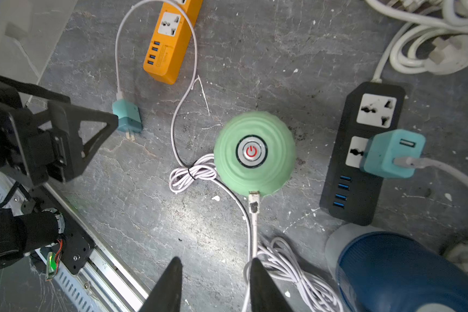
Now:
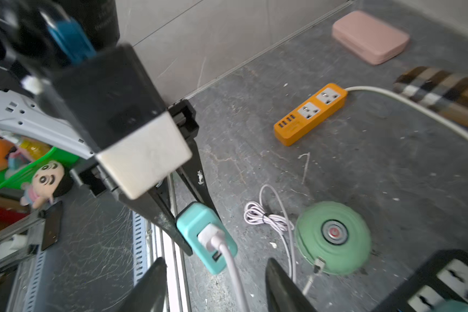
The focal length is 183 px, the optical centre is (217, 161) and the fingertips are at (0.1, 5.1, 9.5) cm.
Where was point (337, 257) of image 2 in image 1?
[267, 176]
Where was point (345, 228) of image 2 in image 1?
[259, 138]
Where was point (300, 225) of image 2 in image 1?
[217, 167]
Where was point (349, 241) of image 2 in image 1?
[269, 150]
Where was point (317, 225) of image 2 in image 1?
[231, 156]
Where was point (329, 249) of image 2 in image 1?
[255, 175]
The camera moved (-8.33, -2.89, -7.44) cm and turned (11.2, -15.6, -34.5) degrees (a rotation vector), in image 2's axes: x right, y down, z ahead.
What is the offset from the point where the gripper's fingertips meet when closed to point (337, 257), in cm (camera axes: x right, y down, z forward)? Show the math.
Match in image 1: (267, 176)
Lens distortion: small
Without the rotation = (267, 176) rotated by (-11.2, 15.6, 34.5) degrees = (295, 262)
Disparity in x = 295 − 337 = -42 px
Pixels from centre = 295 − 217 = 78 px
Depth = (focal length × move right − pixels from centre × move ahead) ÷ disparity = (183 × (-8.33) − 78 × (-7.44)) ÷ (-42) = (-1524.39 − (-580.32)) ÷ (-42) = -944.07 ÷ (-42) = 22.5 cm
Right of the camera ≈ 14.9 cm
Down from the camera ≈ 11.0 cm
Offset = (right, down, depth) − fingertips = (14.9, 11.0, 22.5) − (0.1, 5.1, 9.5) = (14.8, 5.9, 13.0) cm
If I closed now, would that point be between the fingertips? no
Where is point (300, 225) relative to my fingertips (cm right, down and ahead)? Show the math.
Match in image 1: (217, 167)
Lens distortion: small
Without the rotation = (217, 167) rotated by (-11.2, 15.6, 34.5) degrees = (251, 216)
Disparity in x = 251 − 300 = -49 px
Pixels from centre = 251 − 217 = 34 px
Depth = (focal length × move right − pixels from centre × move ahead) ÷ disparity = (183 × (-8.33) − 34 × (-7.44)) ÷ (-49) = (-1524.39 − (-252.96)) ÷ (-49) = -1271.43 ÷ (-49) = 25.9 cm
Right of the camera ≈ 11.7 cm
Down from the camera ≈ 8.5 cm
Offset = (right, down, depth) − fingertips = (11.7, 8.5, 25.9) − (0.1, 5.1, 9.5) = (11.6, 3.4, 16.4) cm
If I closed now, would that point be between the fingertips? no
